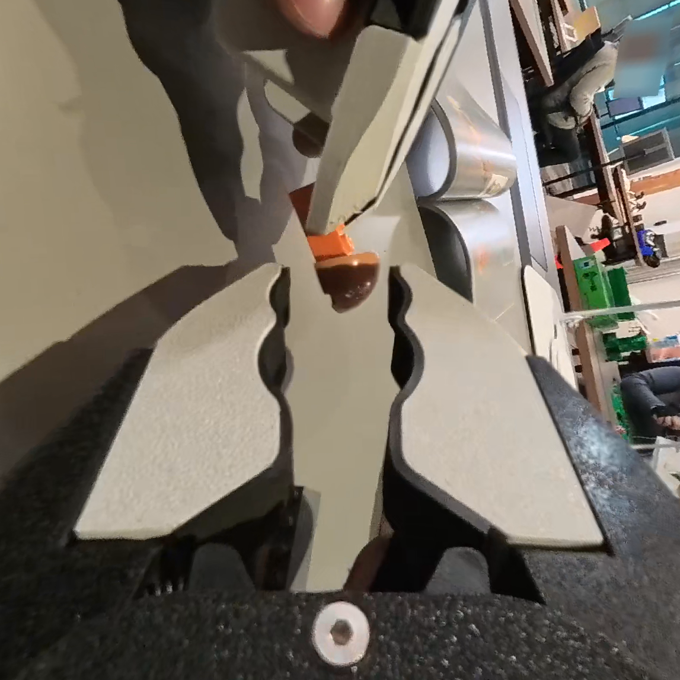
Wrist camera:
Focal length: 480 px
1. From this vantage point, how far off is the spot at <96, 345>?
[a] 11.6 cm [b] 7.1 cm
[a] 11.6 cm
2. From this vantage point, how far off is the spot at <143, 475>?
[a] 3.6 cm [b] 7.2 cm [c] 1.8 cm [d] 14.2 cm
[b] 7.2 cm
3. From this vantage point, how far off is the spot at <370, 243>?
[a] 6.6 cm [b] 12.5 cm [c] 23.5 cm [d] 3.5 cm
[c] 23.5 cm
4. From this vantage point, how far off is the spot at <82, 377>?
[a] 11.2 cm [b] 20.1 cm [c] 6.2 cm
[a] 11.2 cm
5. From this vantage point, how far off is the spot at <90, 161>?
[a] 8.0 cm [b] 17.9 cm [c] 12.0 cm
[c] 12.0 cm
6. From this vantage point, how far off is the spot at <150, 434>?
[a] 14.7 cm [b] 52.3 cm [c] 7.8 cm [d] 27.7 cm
[c] 7.8 cm
